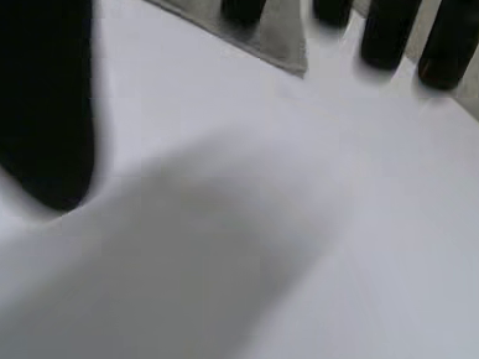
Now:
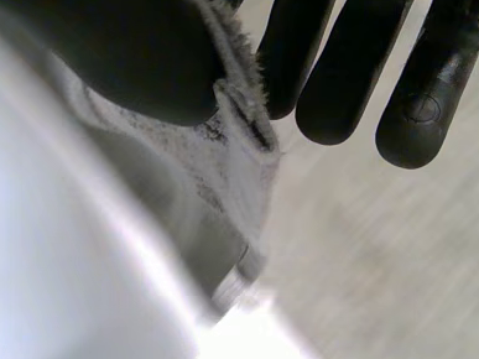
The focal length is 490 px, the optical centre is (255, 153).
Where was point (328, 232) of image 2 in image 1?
out of view
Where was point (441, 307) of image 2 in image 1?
out of view
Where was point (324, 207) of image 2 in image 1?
out of view
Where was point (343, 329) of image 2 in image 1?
out of view
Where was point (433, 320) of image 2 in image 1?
out of view
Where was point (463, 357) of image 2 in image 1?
out of view
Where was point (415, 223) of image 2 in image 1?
out of view
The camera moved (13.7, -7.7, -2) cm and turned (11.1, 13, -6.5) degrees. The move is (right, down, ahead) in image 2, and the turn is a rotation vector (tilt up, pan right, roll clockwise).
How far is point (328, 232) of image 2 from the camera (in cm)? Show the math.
Same point in image 1: out of view, so can't triangulate
Estimated depth ≈ 64.8 cm
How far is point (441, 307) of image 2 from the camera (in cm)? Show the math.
Same point in image 1: out of view, so can't triangulate
Estimated depth ≈ 60.6 cm
